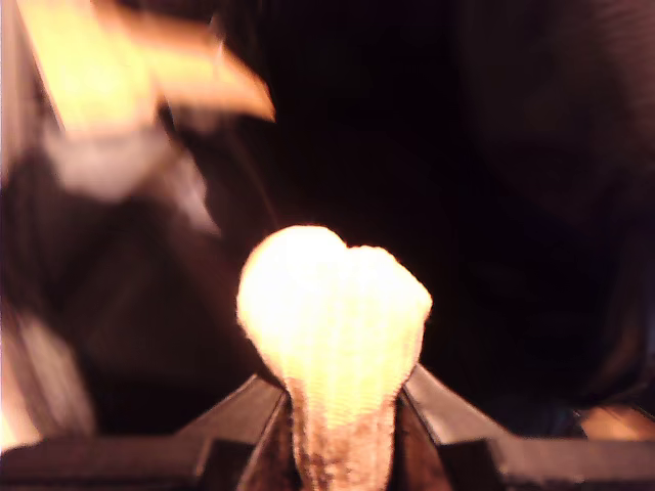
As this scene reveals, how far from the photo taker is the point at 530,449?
0.183ft

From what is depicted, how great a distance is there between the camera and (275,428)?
85mm

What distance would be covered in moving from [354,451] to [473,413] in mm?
23

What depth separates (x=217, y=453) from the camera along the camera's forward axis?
0.190ft

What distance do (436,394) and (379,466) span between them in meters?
0.019

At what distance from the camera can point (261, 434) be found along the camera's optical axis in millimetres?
79

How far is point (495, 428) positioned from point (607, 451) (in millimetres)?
29

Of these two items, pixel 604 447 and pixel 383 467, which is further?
pixel 383 467

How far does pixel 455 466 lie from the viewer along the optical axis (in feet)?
0.216

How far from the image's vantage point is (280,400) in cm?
9.1

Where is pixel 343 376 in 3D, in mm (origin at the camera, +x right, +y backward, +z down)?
(2, -84, 24)

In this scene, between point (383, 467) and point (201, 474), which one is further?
point (383, 467)

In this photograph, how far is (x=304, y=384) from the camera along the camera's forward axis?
8.8 cm

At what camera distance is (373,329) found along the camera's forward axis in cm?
8.4

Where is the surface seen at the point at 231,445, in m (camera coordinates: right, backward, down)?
(-0.014, -0.066, 0.028)

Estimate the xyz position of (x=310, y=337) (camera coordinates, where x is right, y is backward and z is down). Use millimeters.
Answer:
(-4, -84, 16)

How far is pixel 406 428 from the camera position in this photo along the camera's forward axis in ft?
0.296

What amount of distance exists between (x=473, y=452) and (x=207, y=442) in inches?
1.32

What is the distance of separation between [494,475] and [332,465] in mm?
43
